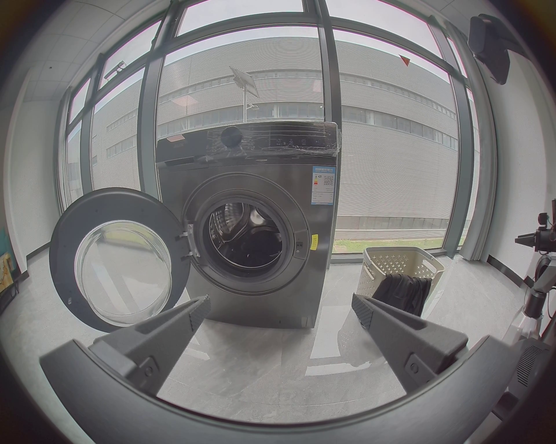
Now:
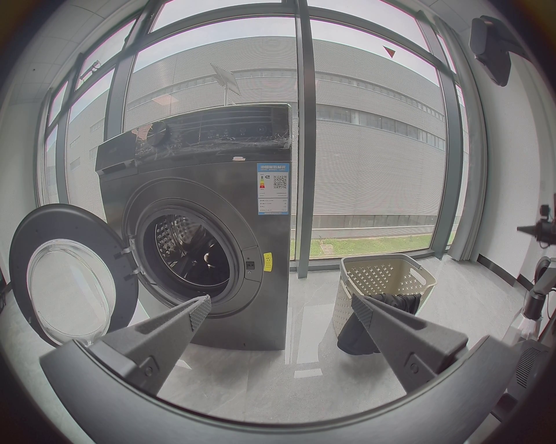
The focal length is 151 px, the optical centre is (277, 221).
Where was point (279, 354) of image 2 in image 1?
[308, 332]
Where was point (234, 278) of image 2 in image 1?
[285, 256]
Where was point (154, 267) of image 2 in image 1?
[208, 249]
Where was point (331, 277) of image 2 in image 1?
[351, 270]
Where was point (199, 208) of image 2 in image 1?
[263, 198]
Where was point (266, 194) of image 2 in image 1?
[318, 189]
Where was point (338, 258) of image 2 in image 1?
[356, 253]
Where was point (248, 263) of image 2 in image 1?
[298, 243]
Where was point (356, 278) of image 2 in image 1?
[377, 263]
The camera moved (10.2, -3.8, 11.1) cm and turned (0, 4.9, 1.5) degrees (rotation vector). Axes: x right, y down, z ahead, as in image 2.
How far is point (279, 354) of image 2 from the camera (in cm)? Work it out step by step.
Match in image 1: (308, 332)
Lens distortion: too large to triangulate
Depth by eye: about 51.0 cm
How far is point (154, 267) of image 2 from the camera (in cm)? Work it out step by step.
Match in image 1: (208, 249)
Lens distortion: too large to triangulate
Depth by eye: about 40.1 cm
